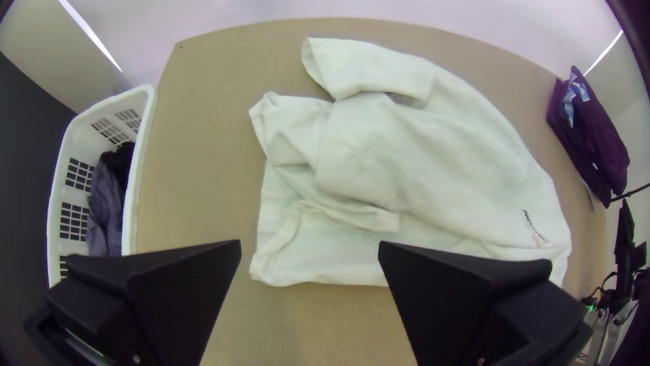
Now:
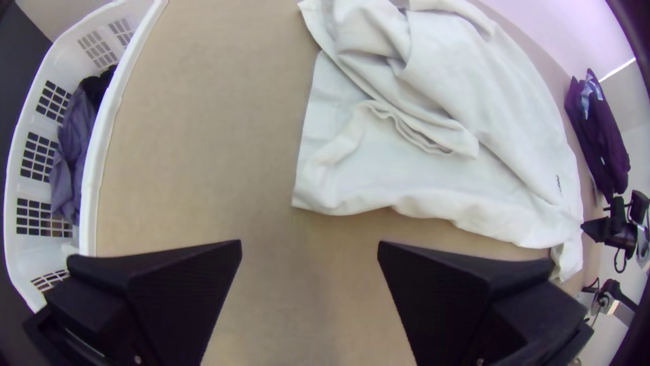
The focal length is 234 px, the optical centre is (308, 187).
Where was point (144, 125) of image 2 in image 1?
[157, 221]
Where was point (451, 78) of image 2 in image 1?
[361, 174]
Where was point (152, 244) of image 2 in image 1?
hidden
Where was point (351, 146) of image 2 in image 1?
[289, 236]
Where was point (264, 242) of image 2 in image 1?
[240, 299]
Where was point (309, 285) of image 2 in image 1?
[271, 326]
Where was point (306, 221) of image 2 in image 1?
[264, 286]
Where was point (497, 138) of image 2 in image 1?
[419, 210]
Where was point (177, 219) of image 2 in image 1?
hidden
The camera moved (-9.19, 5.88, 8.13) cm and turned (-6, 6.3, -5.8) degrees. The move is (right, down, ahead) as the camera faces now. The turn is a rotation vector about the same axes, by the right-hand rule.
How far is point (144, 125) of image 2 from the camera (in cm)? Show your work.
Same point in image 1: (157, 221)
Lens distortion: too large to triangulate
Depth ≈ 18.8 cm
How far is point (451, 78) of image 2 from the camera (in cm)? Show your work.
Same point in image 1: (361, 174)
Lens distortion: too large to triangulate
Depth ≈ 15.6 cm
